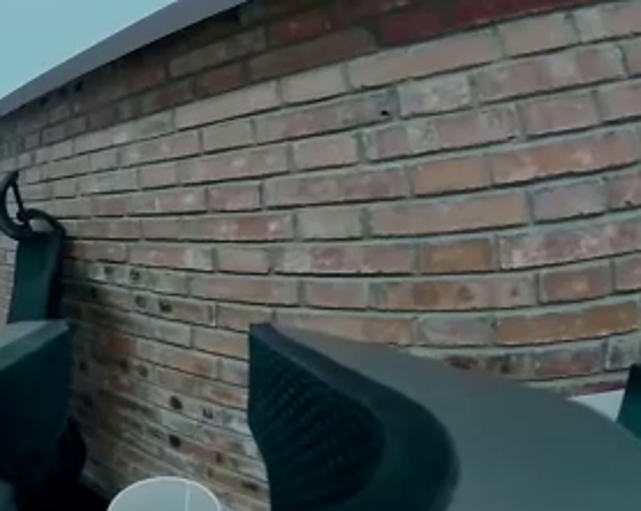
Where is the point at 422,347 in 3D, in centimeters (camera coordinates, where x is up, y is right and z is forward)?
(-14.9, 16.6, 62.3)

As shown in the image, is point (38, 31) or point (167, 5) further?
point (38, 31)

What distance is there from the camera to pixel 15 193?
0.659 meters

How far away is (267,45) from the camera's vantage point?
0.577 metres

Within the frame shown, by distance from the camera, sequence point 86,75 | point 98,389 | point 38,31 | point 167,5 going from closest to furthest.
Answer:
point 167,5 → point 38,31 → point 86,75 → point 98,389

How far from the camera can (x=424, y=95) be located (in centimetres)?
54.2

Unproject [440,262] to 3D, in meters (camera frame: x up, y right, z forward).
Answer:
(-0.014, 0.185, 0.590)

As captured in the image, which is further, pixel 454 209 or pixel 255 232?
pixel 255 232

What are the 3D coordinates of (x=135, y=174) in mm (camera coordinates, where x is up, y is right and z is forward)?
(174, -411, 712)

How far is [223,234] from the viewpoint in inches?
26.77

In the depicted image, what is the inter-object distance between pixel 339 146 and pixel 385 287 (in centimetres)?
23.9

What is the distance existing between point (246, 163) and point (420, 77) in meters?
0.331

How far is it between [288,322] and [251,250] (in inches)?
5.79

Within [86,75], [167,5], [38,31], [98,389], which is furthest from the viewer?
[98,389]

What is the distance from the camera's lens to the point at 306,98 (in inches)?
23.02

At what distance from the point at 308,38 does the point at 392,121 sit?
205 mm

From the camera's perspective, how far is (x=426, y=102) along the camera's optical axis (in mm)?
543

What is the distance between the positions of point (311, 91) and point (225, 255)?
34.8 centimetres

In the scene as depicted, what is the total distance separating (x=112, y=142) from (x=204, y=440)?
29.61 inches

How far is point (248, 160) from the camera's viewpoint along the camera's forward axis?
0.636m

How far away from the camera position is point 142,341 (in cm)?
79.5

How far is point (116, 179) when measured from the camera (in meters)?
0.732

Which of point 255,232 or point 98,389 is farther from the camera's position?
point 98,389
